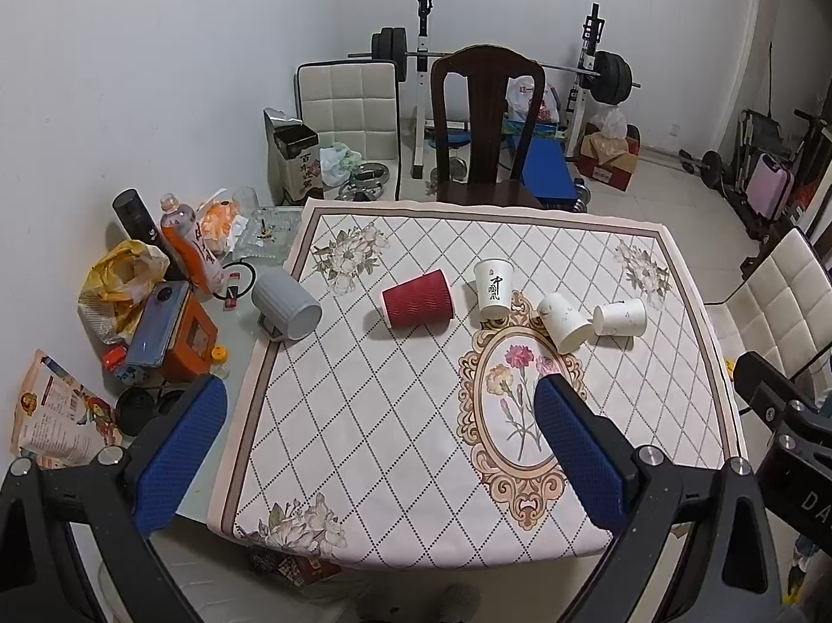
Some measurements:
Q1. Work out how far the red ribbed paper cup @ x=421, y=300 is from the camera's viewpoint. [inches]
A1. approximately 22.6 in

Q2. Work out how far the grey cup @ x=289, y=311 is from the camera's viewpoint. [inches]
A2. approximately 22.3 in

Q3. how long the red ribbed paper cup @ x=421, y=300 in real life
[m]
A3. approximately 0.105 m

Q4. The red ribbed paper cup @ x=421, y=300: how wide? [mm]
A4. approximately 72 mm

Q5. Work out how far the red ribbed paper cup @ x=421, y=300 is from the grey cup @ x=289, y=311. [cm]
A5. approximately 20.6 cm

